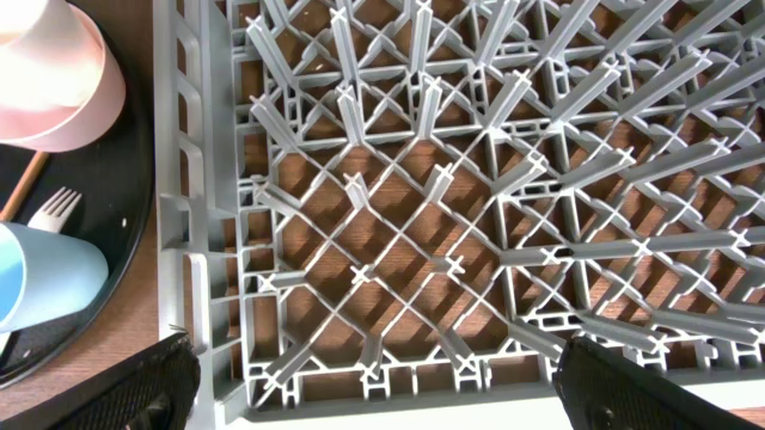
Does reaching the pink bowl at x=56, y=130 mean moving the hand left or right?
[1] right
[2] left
[2] left
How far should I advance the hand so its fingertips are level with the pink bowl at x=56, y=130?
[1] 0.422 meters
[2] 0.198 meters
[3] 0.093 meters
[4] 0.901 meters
[2] 0.198 meters
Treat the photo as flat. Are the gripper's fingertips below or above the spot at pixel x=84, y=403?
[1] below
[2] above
[2] above
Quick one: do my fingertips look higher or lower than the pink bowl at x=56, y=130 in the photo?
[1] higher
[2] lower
[2] lower
